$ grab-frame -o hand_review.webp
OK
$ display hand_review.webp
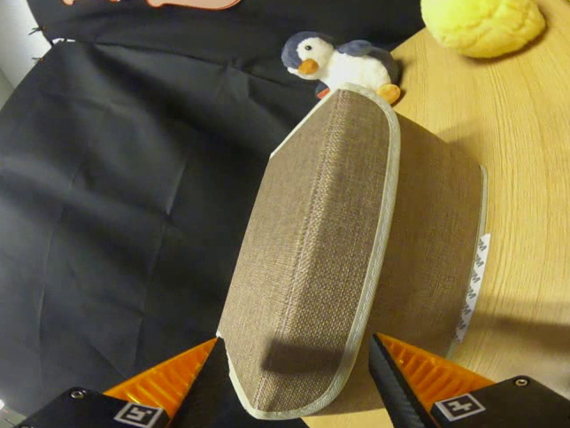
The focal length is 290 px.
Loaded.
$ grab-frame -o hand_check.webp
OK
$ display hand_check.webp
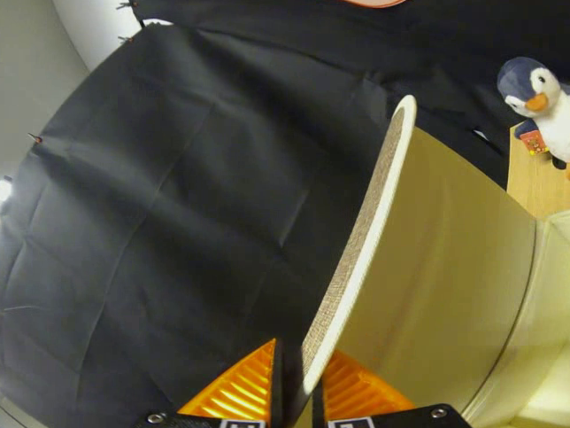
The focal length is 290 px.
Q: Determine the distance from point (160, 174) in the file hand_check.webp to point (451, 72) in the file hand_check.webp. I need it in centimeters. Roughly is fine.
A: They're about 88 cm apart.
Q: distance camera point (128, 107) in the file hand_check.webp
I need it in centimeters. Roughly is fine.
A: Roughly 85 cm from the viewpoint.
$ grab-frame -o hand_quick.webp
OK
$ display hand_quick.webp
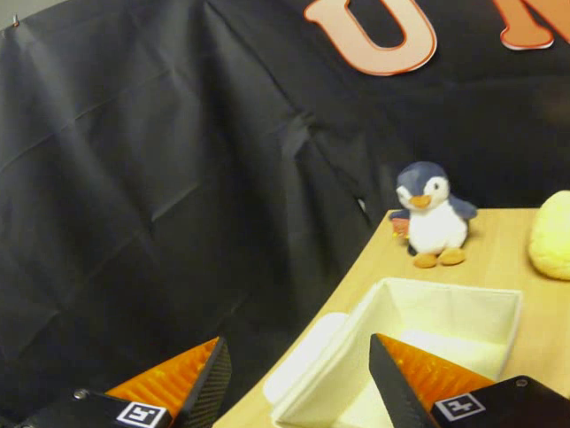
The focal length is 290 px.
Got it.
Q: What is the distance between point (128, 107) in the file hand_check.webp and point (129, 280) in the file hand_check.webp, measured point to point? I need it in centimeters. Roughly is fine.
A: About 67 cm.
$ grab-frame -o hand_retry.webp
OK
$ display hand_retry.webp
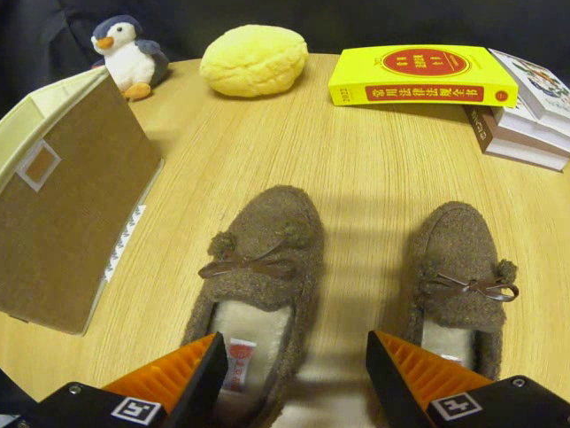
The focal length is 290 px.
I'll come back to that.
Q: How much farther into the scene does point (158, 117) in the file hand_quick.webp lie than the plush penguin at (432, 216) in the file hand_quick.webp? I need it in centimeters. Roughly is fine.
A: 27 cm, approximately.
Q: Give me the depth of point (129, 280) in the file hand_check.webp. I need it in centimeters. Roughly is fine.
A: Around 68 cm.
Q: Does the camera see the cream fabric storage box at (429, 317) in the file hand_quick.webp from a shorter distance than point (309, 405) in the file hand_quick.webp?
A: No
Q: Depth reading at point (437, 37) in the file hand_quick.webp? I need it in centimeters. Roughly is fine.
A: The camera is 45 cm from point (437, 37) in the file hand_quick.webp.
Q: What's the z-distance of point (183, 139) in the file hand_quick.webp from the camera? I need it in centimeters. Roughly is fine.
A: It's about 80 cm away.
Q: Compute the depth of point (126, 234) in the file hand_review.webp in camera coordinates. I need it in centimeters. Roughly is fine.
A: Around 82 cm.
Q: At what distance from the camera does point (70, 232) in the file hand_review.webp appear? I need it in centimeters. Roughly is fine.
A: Maybe 77 cm.
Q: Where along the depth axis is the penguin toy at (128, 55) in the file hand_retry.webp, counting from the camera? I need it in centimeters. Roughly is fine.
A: The depth is 41 cm.
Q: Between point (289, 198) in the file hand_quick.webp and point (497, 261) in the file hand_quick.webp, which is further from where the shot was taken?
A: It would be point (289, 198) in the file hand_quick.webp.
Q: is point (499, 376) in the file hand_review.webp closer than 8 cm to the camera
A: No
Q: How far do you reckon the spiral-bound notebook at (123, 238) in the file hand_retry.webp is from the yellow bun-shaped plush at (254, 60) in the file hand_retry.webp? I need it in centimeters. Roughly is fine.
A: That's roughly 32 cm.
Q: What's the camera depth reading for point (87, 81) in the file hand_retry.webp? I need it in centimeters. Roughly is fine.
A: Point (87, 81) in the file hand_retry.webp sits about 20 cm away.
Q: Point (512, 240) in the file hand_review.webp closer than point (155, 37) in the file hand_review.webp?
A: Yes
